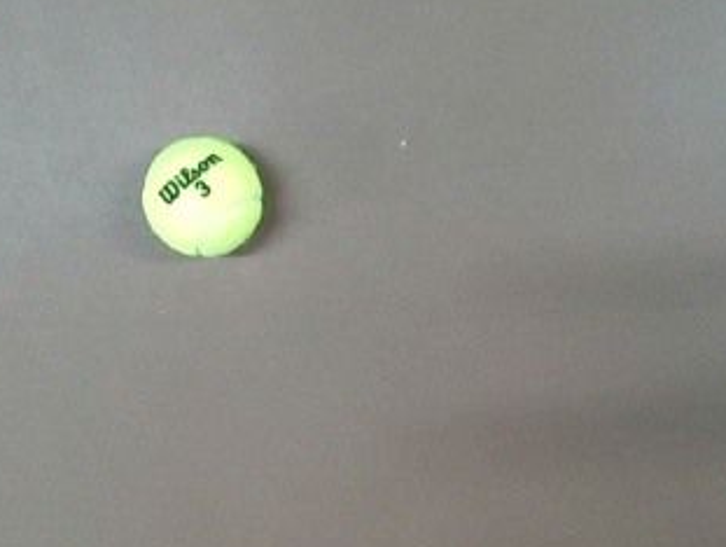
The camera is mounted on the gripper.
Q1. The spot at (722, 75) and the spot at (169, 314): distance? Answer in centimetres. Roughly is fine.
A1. 37cm

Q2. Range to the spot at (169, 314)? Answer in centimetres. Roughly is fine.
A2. 58cm

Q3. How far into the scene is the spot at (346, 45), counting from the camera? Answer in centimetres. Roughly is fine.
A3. 56cm

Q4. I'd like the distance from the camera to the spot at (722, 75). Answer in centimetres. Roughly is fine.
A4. 56cm

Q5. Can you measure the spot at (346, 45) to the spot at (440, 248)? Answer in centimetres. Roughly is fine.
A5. 13cm

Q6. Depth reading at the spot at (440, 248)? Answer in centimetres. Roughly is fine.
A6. 57cm

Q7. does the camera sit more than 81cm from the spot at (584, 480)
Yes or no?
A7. no

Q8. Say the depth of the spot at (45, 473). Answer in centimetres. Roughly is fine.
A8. 58cm

